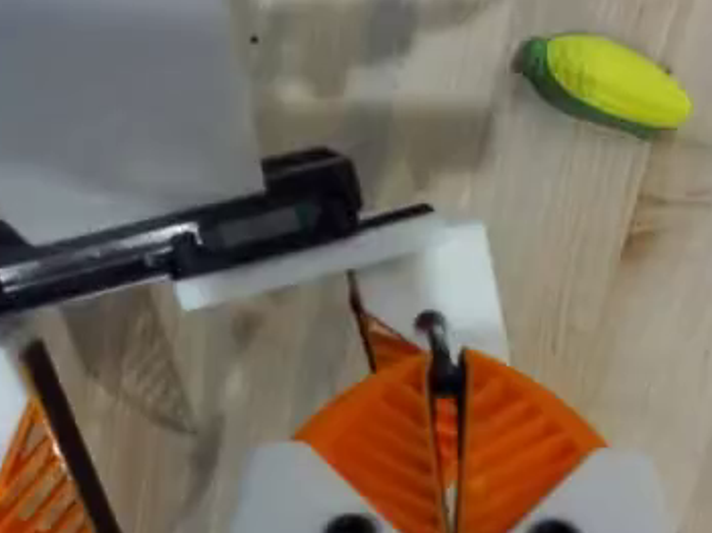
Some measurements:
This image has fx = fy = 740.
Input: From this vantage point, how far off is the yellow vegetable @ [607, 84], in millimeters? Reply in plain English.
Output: From the viewpoint of this photo, the yellow vegetable @ [607, 84] is 352 millimeters away.
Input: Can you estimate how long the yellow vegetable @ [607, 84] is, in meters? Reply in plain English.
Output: Measured end to end, the yellow vegetable @ [607, 84] is approximately 0.092 meters.
